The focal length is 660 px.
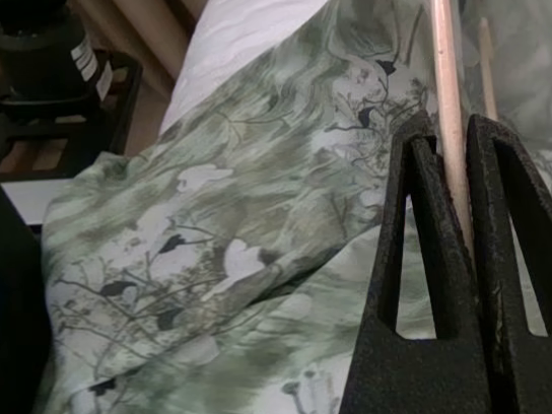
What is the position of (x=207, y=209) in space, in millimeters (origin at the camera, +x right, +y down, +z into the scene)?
(-42, 1, 442)

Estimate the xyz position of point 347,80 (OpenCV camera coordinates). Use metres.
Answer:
(0.048, -0.085, 0.436)

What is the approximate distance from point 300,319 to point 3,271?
0.215 m

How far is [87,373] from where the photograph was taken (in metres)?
0.390

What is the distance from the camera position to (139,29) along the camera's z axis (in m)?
1.496

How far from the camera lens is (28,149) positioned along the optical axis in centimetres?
64.7

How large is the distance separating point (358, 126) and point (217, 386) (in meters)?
0.173

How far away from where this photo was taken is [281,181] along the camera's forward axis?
1.403 feet

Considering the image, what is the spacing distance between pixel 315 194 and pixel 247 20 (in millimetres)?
302

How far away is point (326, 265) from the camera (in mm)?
343

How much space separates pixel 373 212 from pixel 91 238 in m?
0.217

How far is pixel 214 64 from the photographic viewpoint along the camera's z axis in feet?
1.990

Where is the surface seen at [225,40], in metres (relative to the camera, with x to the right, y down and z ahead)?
(-0.045, -0.157, 0.627)

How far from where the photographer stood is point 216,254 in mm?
414

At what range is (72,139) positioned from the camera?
645mm

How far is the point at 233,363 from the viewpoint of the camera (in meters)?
0.340

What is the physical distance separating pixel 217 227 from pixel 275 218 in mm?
43

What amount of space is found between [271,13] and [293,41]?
0.122 m
